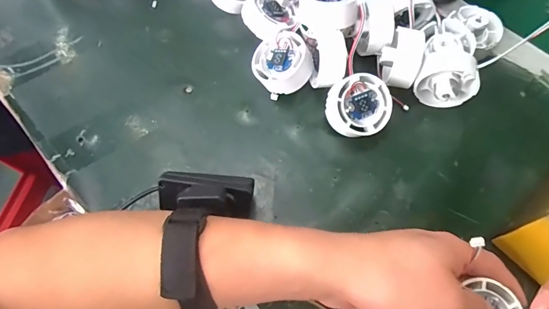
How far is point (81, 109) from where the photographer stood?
350 mm

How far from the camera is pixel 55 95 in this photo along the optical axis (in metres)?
0.358

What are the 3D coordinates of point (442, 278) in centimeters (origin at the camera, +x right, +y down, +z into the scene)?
(9.5, 7.0, 21.1)

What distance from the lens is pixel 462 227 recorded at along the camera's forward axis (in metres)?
0.309

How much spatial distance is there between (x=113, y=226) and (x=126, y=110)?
0.145 metres

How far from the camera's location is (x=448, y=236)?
0.787ft

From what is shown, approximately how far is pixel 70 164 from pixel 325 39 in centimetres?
25.2

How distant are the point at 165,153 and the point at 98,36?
0.164 m

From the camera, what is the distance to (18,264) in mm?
234

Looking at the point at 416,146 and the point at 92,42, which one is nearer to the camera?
the point at 416,146

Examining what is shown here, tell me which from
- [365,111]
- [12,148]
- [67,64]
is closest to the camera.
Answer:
[365,111]

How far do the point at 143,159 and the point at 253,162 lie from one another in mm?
98

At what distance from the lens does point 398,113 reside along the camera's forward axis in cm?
36.4

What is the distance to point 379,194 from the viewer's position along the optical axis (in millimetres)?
314

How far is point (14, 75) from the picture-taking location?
14.33 inches

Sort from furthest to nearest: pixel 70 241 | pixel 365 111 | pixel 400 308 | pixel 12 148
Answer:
pixel 12 148, pixel 365 111, pixel 70 241, pixel 400 308

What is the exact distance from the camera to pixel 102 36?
398 mm

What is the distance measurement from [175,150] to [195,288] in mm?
149

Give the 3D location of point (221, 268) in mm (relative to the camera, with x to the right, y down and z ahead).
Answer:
(-32, 68, 224)

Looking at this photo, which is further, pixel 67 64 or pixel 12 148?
pixel 12 148

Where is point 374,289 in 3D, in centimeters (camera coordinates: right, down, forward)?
(5.6, 7.6, 21.0)

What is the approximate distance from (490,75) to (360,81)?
0.149 m

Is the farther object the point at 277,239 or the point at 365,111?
the point at 365,111
